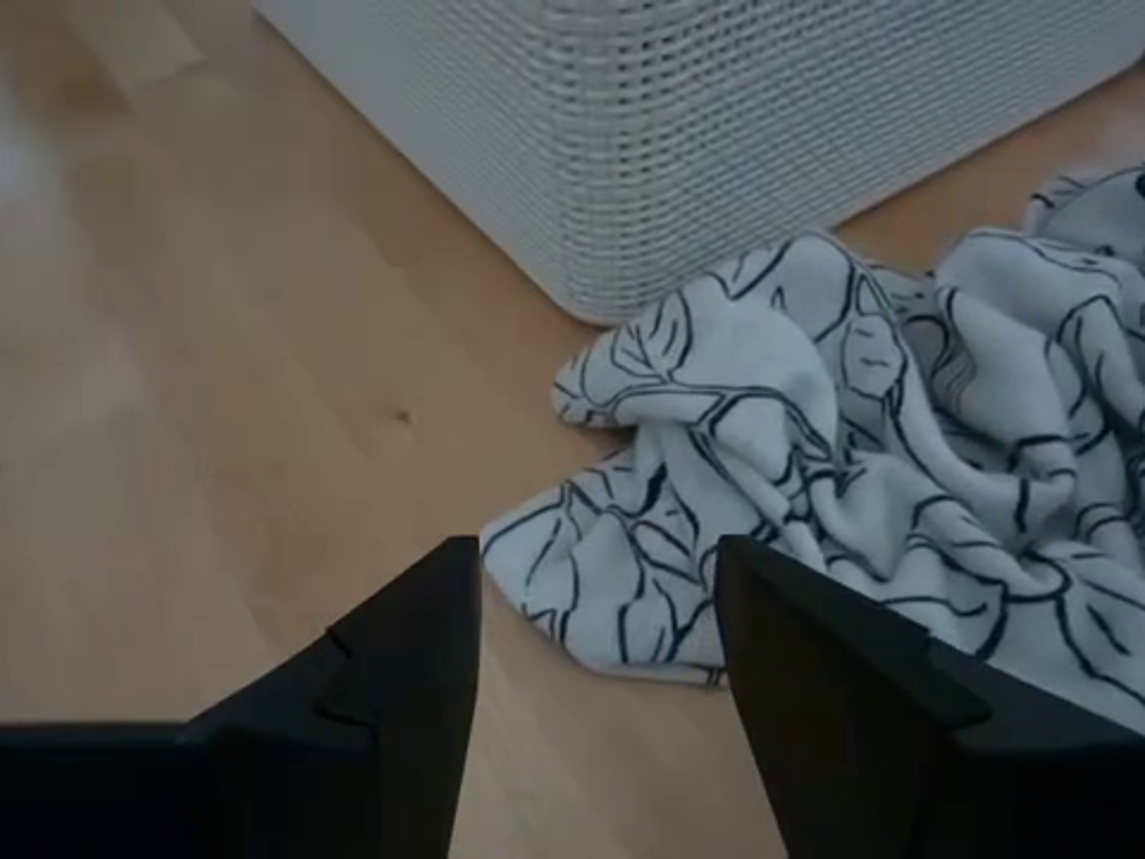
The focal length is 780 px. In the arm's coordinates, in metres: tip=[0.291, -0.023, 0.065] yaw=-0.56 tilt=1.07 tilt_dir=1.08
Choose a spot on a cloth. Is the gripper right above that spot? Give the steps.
Cloth: pixel (981, 430)
Spot straight below the gripper: (620, 737)
Error right in the image ≈ 0.077 m
Error up in the image ≈ 0.045 m
Image right, in the arm's axes = (cos(yaw), sin(yaw)) = (cos(-0.56), sin(-0.56)) = (0.847, -0.531)
Image up, in the arm's axes = (-sin(yaw), cos(yaw)) = (0.531, 0.847)
Move = error right × image right + error up × image up = 0.077 × (0.847, -0.531) + 0.045 × (0.531, 0.847) = (0.089, -0.003) m
New position = tip + move = (0.291, -0.023) + (0.089, -0.003) = (0.380, -0.026) m
Length of the move = √(0.089² + (-0.003)²) = 0.089 m
Lined up (within 0.02 m)? 0.089 ≥ 0.02, so no
